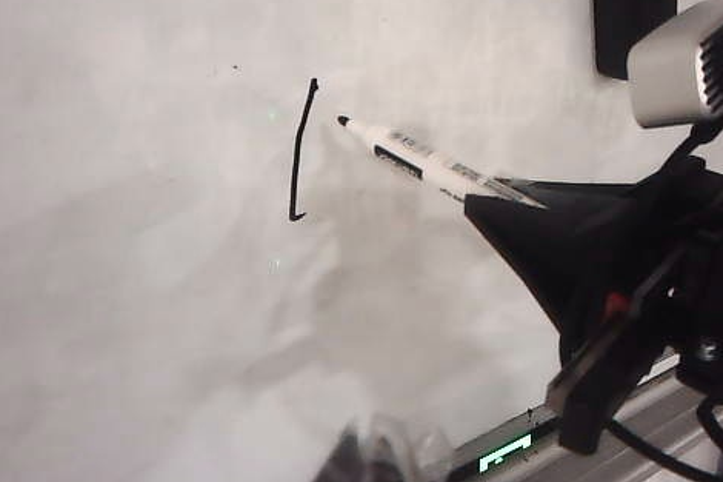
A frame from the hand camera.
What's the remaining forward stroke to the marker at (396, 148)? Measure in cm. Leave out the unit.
21.8
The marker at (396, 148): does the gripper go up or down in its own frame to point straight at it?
down
